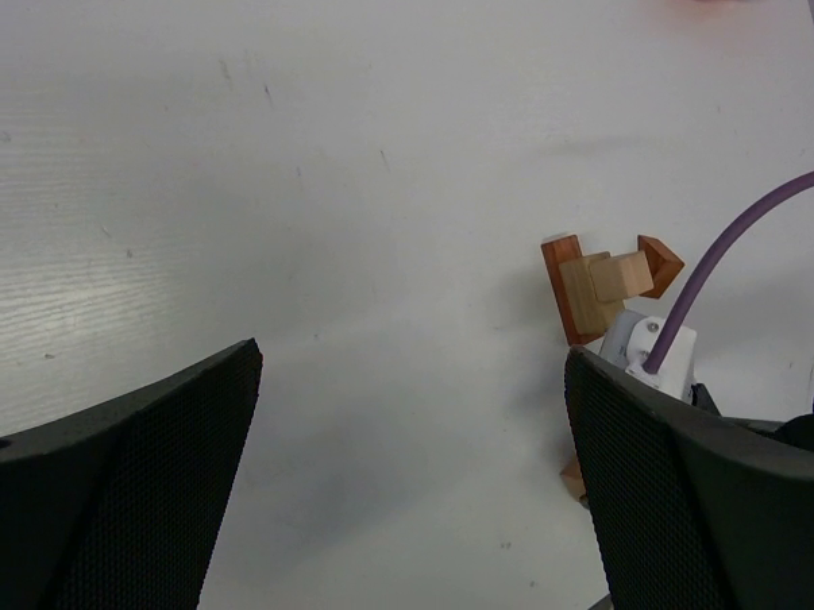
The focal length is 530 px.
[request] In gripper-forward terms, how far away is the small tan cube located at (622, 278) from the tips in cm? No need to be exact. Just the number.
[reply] 17
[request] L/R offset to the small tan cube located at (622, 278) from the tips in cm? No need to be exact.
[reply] right 14
